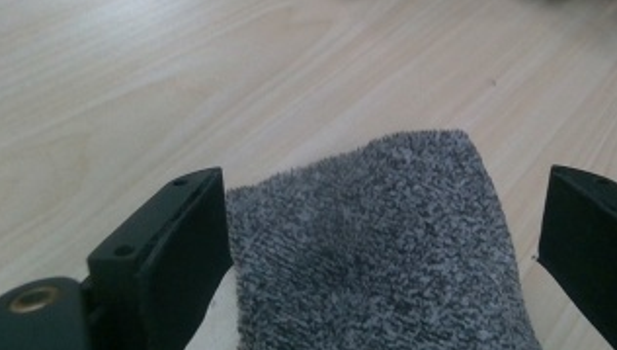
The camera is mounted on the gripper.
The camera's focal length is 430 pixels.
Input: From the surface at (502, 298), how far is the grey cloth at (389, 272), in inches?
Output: 1.4
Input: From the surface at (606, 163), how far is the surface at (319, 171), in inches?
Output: 6.0
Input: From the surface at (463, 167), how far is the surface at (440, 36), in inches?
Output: 4.6
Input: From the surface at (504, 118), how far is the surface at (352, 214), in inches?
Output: 4.5
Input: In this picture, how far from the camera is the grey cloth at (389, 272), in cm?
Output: 13.5
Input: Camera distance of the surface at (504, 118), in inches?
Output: 8.3
